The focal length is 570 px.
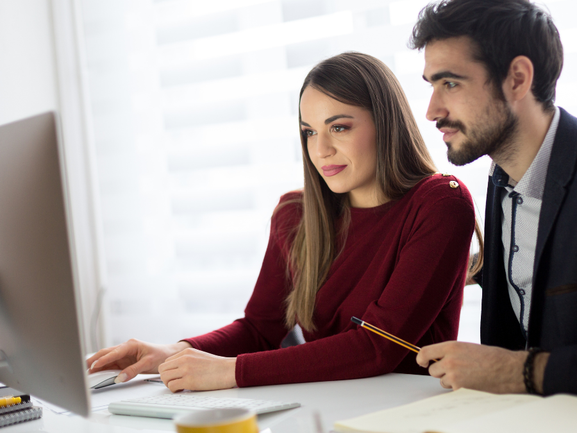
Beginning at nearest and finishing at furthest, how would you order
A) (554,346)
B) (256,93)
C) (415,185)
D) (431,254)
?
(554,346) < (431,254) < (415,185) < (256,93)

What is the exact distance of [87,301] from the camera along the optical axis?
293cm

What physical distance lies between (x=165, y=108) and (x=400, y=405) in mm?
2130

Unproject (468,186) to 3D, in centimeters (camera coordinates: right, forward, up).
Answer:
(68, 211, 11)

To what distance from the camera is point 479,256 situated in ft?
5.00

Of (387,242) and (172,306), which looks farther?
(172,306)

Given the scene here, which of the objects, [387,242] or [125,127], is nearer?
[387,242]

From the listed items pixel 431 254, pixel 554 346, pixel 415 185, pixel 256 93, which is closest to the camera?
pixel 554 346

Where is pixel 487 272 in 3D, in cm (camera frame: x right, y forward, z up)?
(46, 130, -13)

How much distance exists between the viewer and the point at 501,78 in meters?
1.16

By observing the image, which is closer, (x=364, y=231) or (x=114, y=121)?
(x=364, y=231)

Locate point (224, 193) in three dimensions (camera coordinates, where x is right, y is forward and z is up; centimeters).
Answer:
(-29, 260, 10)

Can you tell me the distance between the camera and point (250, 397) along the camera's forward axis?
1061 mm

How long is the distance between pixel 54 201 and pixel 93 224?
226cm

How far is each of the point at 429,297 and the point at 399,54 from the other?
48.0 inches

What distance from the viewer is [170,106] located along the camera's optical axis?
2.71 m

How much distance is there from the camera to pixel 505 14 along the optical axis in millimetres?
1153

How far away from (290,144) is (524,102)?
4.44 ft

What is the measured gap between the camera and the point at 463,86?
1.19m

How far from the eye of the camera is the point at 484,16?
45.7 inches

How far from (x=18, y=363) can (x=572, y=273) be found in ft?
3.10

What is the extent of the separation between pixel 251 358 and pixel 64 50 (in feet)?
7.47

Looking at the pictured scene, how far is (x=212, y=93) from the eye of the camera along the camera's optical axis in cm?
261
